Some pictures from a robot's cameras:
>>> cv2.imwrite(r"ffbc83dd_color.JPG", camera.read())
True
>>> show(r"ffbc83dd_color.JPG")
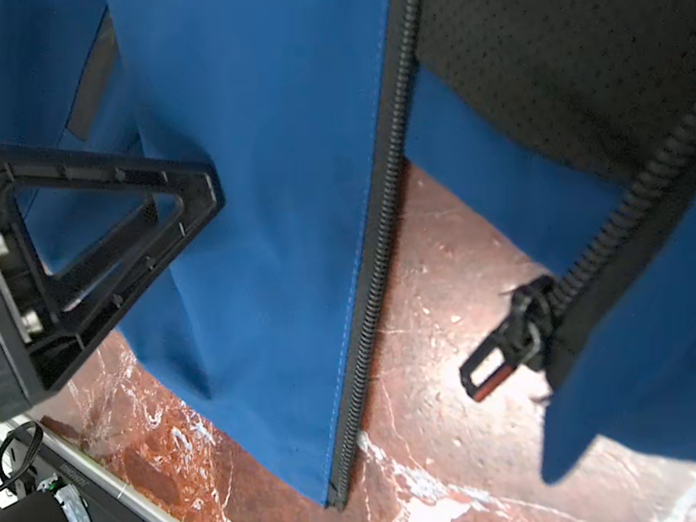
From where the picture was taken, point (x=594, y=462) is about 13.9 cm away.
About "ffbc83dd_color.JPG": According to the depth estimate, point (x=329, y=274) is 16.7 cm from the camera.
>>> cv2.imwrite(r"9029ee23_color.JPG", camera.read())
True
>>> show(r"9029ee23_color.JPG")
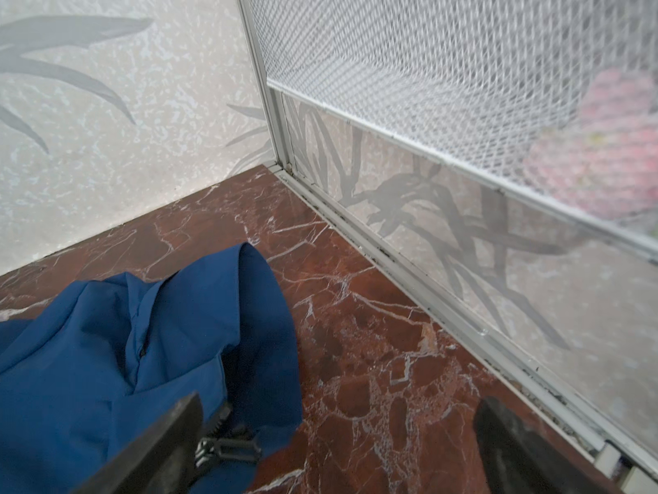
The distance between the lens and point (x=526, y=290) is 28.0 cm.
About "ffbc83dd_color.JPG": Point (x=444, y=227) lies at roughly 15.1 cm from the camera.
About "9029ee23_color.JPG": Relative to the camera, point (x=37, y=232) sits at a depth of 47.7 cm.
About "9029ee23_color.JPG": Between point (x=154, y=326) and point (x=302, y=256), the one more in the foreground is point (x=154, y=326).
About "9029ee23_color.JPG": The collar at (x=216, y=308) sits 25.5 cm from the camera.
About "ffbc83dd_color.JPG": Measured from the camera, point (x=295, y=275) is 17.3 cm away.
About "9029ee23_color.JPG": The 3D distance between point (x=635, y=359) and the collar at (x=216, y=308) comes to 35.8 cm.
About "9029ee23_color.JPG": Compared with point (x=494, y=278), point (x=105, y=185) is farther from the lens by 19.2 cm.
